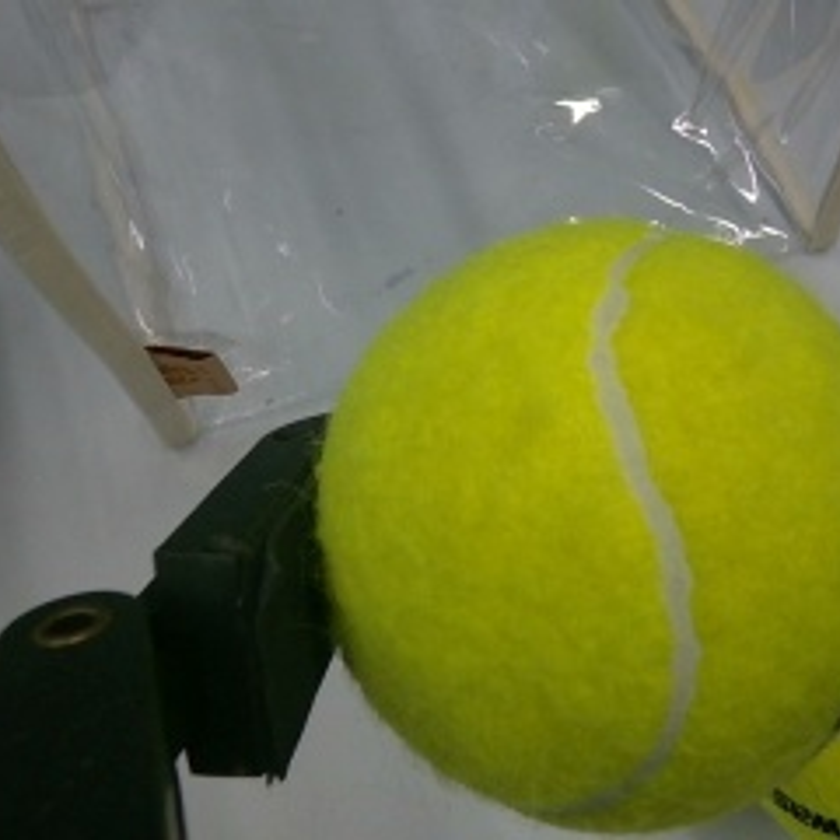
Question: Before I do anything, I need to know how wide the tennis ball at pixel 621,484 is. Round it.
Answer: 6 cm.

